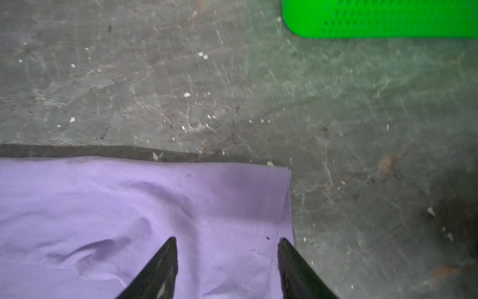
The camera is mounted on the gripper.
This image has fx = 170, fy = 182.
- Which direction and how far sideways to align the fingertips with the thin lavender t-shirt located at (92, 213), in millimeters?
- 139 millimetres to the left
- For the green basket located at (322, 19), what's the left/right correction for the gripper, in millimeters?
- 97 millimetres to the right
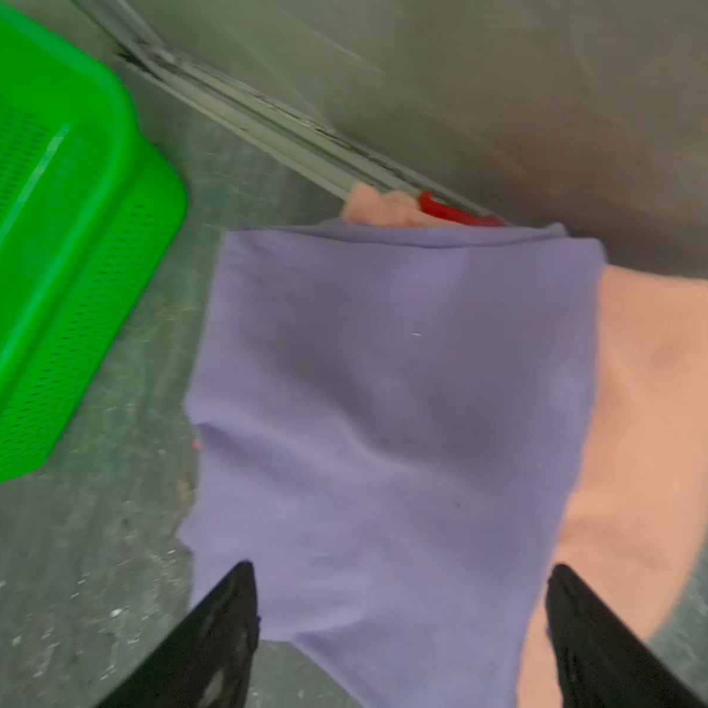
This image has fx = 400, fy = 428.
- Which direction and how far sideways to align the fingertips with the thin lavender t-shirt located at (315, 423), in millimeters?
- 37 millimetres to the left
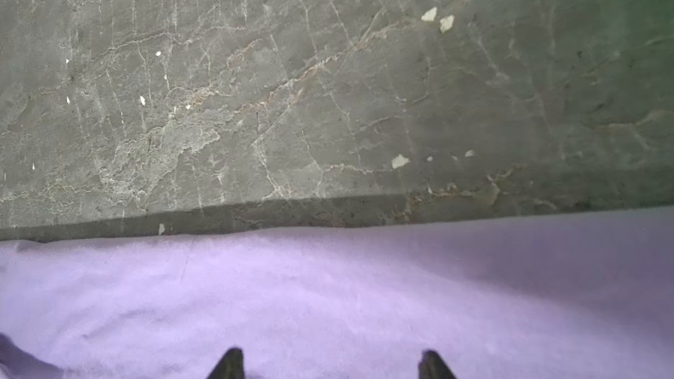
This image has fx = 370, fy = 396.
- Which direction and how far sideways to align the fingertips with the thin lavender t-shirt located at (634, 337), in millimeters?
- 92 millimetres to the right
